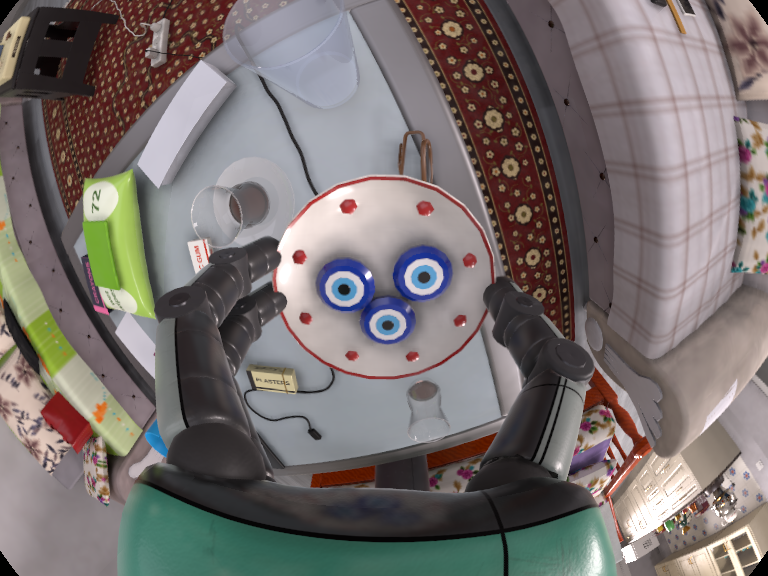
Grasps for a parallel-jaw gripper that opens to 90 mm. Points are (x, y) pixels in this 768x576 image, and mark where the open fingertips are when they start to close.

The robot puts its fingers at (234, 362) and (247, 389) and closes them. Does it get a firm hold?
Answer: No

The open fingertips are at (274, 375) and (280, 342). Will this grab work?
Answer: No

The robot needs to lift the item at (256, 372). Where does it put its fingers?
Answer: [[272, 355], [276, 395]]

